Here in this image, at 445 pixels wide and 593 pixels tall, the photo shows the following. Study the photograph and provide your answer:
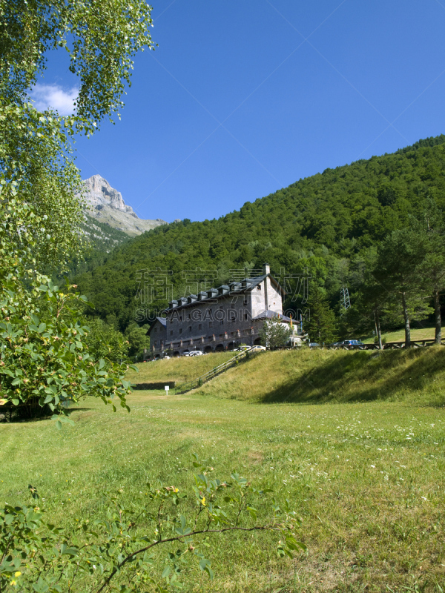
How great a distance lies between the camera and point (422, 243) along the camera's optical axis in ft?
87.0

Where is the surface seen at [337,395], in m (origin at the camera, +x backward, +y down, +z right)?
(-25.36, 7.03, 8.14)

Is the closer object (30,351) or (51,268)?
(30,351)

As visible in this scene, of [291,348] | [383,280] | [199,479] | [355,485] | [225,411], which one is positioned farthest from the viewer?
[291,348]

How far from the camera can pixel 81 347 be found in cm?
303

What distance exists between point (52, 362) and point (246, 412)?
1944cm

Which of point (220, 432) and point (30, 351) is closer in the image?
point (30, 351)

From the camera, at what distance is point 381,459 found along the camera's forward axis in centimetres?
703

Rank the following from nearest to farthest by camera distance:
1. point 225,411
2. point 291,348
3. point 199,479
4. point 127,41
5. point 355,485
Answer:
point 199,479 → point 355,485 → point 127,41 → point 225,411 → point 291,348

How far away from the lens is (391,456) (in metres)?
7.18

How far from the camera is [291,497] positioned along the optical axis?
5.85 meters

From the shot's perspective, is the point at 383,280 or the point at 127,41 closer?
the point at 127,41

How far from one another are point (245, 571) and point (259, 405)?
2304cm

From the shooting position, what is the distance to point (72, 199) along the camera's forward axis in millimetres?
13445

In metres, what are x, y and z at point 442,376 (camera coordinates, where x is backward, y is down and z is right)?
(-20.28, 4.57, 12.49)

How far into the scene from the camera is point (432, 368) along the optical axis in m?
21.5

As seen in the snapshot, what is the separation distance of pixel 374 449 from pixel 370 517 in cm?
326

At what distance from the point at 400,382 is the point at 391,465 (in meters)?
17.8

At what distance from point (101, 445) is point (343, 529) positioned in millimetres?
10503

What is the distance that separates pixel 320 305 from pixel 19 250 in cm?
6066

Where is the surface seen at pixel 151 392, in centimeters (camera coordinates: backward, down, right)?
(-4297, 1156, -853)

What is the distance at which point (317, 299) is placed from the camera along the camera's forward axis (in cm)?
6347

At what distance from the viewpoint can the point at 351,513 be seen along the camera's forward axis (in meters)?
5.19
